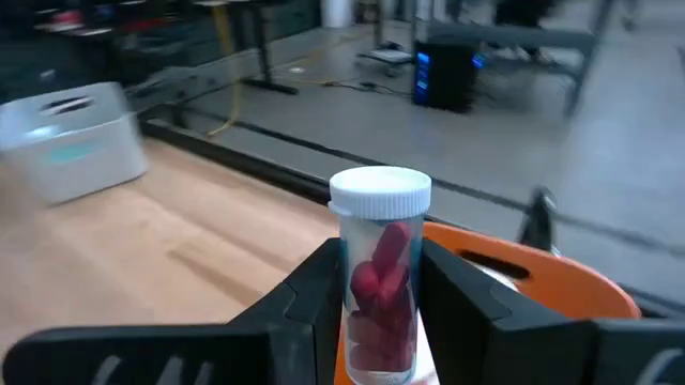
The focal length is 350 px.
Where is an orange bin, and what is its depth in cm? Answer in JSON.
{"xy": [562, 283], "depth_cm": 20.8}
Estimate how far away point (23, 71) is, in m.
2.562
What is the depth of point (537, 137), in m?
2.335
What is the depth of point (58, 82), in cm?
274.2
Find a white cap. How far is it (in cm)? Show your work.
Pixel: (379, 193)
Opposite edges: (331, 193), (429, 193)
Size in the image = 429 - 331 = 98 px
True size: about 2.5 cm
Distance from the camera = focal length * true size / size in the image = 350 * 2.5 / 98 = 8.9 cm
